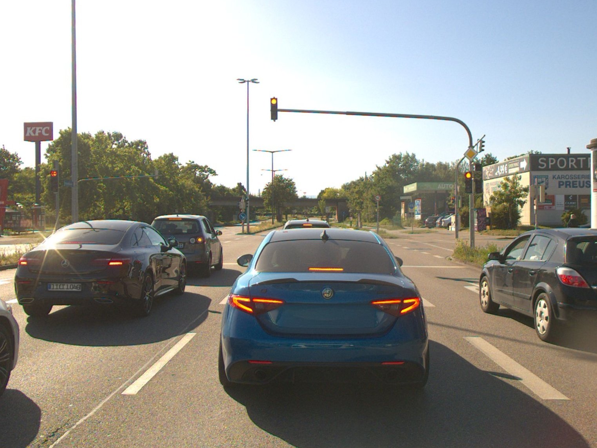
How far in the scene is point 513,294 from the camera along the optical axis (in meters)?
9.58

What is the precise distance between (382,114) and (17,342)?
20.9 meters

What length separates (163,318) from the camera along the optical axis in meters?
9.82

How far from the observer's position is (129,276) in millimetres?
9265

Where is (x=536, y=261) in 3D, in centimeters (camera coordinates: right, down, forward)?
(338, 51, 886)

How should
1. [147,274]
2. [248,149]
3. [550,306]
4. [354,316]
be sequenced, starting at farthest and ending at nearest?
[248,149] > [147,274] > [550,306] > [354,316]

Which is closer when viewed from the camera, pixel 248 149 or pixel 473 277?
pixel 473 277

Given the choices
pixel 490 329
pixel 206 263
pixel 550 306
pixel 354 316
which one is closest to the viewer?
pixel 354 316

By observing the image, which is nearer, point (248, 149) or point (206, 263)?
point (206, 263)

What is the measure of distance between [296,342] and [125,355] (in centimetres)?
299

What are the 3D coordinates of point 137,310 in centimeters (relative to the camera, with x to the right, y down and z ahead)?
(-246, 126, 980)

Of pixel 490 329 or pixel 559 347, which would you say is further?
pixel 490 329

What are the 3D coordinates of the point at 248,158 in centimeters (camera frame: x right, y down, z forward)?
(-489, -614, 6193)

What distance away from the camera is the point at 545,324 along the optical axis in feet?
27.1

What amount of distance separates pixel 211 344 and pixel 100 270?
2265 millimetres

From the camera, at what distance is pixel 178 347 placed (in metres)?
7.53

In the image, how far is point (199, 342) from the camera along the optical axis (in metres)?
7.93

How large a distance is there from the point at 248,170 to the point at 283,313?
5744cm

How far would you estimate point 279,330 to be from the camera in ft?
16.6

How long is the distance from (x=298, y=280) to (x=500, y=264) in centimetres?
628

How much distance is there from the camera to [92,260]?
9.04 m

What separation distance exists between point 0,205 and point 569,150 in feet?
203

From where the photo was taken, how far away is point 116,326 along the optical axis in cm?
919
